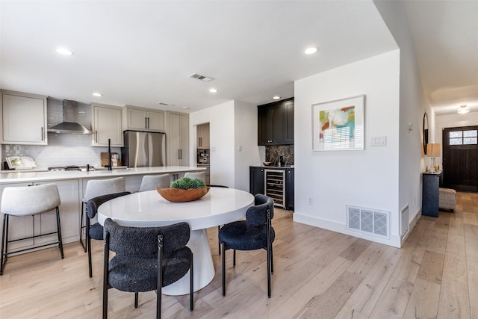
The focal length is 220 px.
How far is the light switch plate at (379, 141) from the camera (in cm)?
264.6
